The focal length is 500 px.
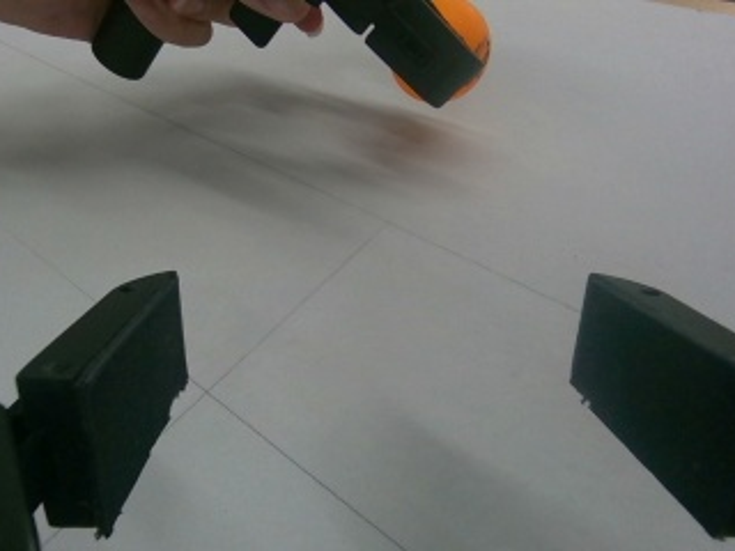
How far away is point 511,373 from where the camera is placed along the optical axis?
0.489 feet

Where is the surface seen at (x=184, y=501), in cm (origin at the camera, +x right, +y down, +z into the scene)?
(-4.5, 5.6, 12.0)

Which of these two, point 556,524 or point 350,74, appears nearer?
point 556,524

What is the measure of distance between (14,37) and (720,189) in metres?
0.405

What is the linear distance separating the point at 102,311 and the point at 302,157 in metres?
0.157

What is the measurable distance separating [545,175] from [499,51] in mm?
122

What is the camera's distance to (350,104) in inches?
10.01

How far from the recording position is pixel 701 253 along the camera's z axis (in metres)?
0.186

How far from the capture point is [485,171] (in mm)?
217

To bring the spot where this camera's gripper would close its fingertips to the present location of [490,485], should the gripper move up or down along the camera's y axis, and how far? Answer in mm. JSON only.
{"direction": "down", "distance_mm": 46}

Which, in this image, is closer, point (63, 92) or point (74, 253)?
point (74, 253)

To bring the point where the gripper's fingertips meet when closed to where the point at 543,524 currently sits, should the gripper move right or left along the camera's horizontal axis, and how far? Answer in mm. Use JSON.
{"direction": "right", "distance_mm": 41}

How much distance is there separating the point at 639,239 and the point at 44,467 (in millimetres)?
195

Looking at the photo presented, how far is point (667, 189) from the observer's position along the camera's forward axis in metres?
0.211

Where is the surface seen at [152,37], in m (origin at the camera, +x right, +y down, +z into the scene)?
(-0.100, -0.110, 0.224)

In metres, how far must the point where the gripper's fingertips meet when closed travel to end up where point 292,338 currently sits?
0.050

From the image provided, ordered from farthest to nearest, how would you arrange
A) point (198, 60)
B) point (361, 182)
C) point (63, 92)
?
point (198, 60)
point (63, 92)
point (361, 182)

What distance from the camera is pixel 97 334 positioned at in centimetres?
7.0

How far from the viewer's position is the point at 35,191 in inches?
7.93

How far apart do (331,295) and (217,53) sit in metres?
0.204

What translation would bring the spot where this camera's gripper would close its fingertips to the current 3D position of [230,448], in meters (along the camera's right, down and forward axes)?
(-0.037, 0.040, 0.017)

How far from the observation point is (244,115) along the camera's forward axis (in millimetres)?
246

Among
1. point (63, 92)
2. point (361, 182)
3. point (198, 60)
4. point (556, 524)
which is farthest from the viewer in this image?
point (198, 60)

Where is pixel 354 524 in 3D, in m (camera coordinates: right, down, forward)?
(-0.003, 0.059, 0.119)

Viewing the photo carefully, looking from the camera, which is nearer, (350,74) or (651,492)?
(651,492)

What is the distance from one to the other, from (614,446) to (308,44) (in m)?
0.272

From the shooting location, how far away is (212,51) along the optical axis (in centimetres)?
29.7
